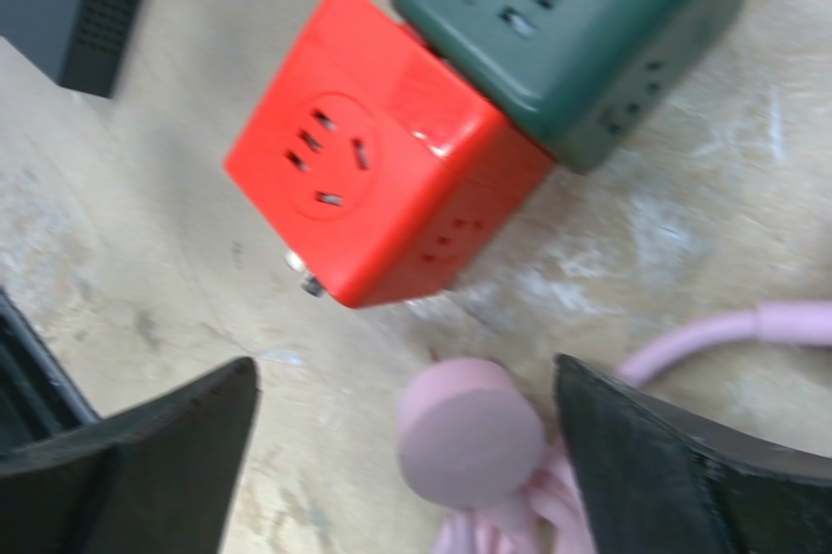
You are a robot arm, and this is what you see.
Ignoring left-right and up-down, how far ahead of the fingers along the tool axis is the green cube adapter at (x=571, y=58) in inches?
0.7 inches.
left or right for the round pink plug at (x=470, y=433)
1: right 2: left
1
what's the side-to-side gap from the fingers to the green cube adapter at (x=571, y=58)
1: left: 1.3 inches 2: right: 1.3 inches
2
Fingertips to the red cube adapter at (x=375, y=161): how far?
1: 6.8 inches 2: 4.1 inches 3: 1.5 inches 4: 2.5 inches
4
